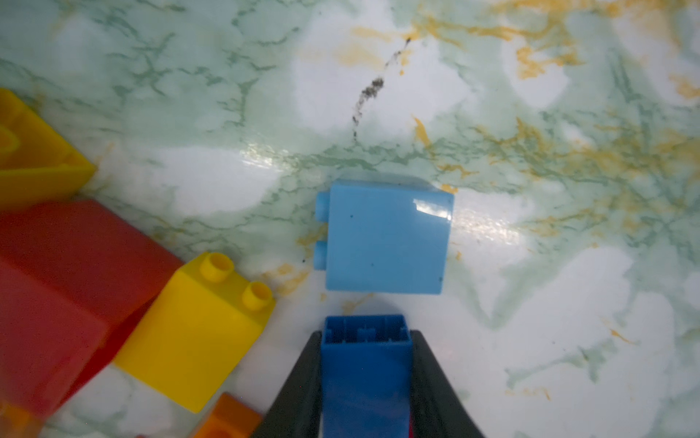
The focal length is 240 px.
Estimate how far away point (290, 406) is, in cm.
6.1
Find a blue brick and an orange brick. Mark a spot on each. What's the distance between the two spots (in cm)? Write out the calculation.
Blue brick: pixel (385, 250), depth ≈ 7.6 cm
Orange brick: pixel (232, 420), depth ≈ 9.2 cm
Difference across the image ≈ 8.4 cm
Depth difference = 9.2 − 7.6 = 1.6 cm
Total distance = √(difference across the image² + depth difference²) = √(8.4² + 1.6²) = 8.6 cm
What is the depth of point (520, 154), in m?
0.09
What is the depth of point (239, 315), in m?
0.08
